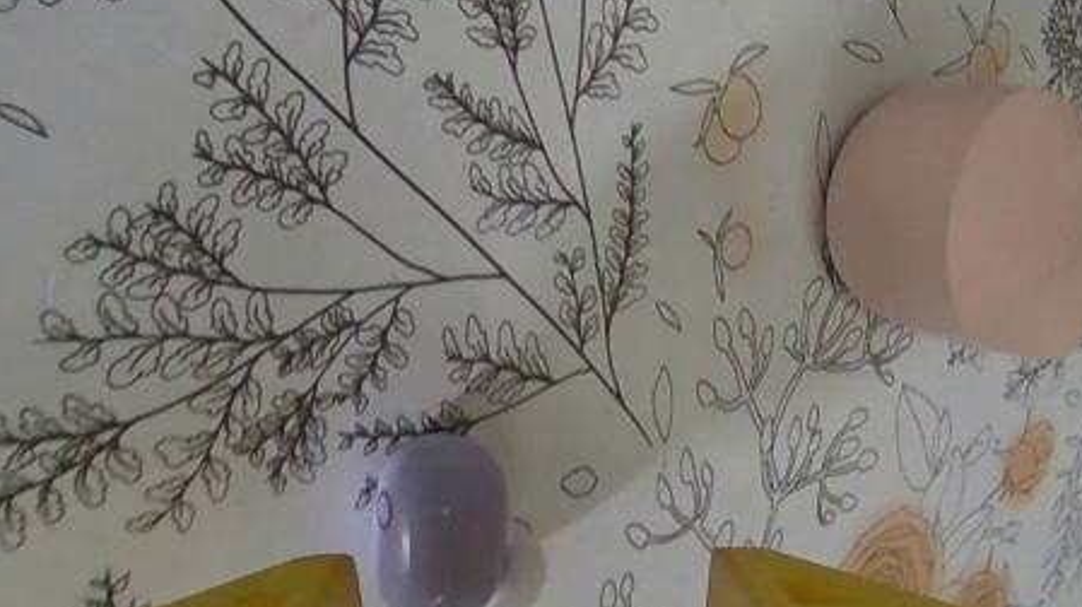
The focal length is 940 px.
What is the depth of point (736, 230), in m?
0.140
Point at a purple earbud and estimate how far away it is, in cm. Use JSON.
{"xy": [439, 543], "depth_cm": 10.7}
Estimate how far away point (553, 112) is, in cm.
11.6
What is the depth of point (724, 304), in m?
0.141
